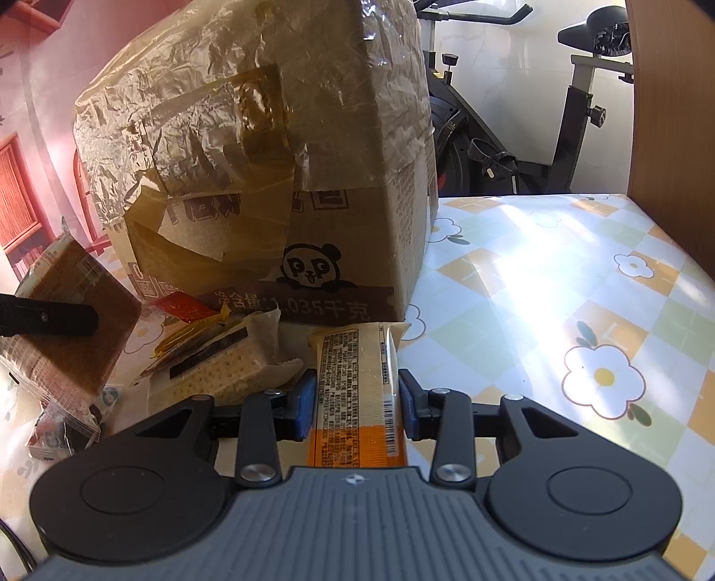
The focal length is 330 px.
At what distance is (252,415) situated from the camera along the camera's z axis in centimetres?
7.9

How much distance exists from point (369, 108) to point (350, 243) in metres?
0.073

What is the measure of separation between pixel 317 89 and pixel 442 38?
1.394 m

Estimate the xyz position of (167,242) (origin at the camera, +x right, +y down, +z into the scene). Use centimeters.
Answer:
(-10.7, -3.0, 16.7)

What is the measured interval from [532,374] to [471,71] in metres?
1.352

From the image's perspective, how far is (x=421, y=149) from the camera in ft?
0.743

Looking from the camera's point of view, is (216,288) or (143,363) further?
(143,363)

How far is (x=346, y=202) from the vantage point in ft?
0.545

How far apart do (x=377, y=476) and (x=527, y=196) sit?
41.1 cm

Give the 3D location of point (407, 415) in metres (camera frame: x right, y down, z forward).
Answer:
(0.017, 0.038, 0.100)

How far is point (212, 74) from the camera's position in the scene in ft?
0.451

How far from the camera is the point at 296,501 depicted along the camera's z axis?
0.049 m

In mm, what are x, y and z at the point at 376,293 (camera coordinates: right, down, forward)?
(13, -1, 196)

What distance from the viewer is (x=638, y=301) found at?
0.181 meters

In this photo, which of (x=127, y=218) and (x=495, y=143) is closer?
(x=127, y=218)

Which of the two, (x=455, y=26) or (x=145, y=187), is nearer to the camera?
(x=145, y=187)

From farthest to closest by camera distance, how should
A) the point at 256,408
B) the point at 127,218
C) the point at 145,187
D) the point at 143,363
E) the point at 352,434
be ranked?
the point at 143,363, the point at 145,187, the point at 127,218, the point at 352,434, the point at 256,408

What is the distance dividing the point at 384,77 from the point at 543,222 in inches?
9.68

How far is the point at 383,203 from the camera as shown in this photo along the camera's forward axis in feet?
0.530

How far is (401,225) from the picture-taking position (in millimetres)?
184

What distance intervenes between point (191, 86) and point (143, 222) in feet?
0.284

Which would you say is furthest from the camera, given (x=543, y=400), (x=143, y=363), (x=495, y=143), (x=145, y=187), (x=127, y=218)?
(x=495, y=143)

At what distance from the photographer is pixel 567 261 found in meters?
0.239
